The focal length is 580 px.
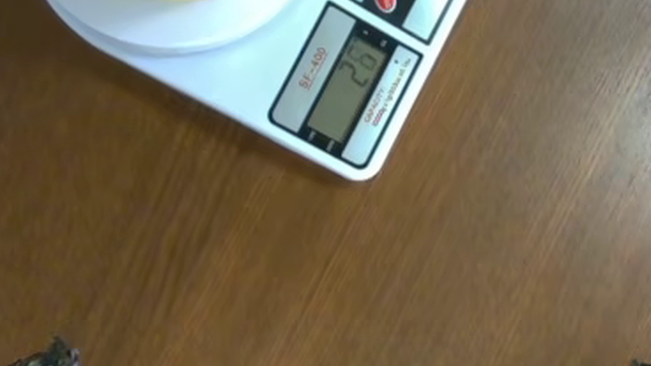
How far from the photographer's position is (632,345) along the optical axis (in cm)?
30.4

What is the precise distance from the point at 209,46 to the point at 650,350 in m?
0.282

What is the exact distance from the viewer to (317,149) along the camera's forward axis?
0.288 m

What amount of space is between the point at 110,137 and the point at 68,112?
0.026 metres

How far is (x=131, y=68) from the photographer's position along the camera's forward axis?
1.010 ft

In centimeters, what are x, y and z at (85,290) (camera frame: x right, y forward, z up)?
(-12.2, 30.0, -5.5)

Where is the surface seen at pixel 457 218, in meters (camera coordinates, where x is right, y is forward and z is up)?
(0.071, 0.306, -0.019)

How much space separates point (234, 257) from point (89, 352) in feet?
0.287

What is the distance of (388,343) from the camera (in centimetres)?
30.1

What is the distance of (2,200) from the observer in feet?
0.991

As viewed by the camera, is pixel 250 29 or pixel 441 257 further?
pixel 441 257

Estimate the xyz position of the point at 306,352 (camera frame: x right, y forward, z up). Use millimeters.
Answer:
(-9, 300, -89)

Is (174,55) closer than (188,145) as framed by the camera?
Yes

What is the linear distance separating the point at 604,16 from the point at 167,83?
0.241m

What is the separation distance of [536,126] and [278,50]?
14.5 centimetres

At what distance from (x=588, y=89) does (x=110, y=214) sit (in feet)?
0.874

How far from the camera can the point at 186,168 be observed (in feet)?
1.000

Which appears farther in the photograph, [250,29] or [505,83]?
[505,83]

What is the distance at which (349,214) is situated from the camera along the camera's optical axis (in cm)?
30.5

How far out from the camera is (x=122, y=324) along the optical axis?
0.980 feet

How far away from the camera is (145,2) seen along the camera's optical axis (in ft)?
0.870
